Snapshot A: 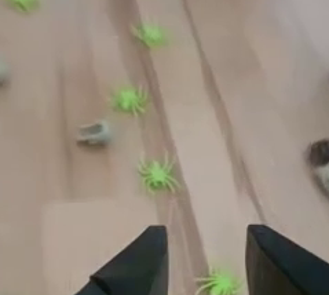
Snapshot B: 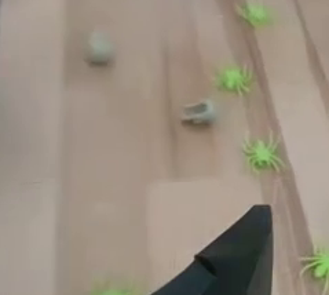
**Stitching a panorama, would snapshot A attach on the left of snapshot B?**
No.

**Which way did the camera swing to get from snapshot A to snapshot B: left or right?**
Left.

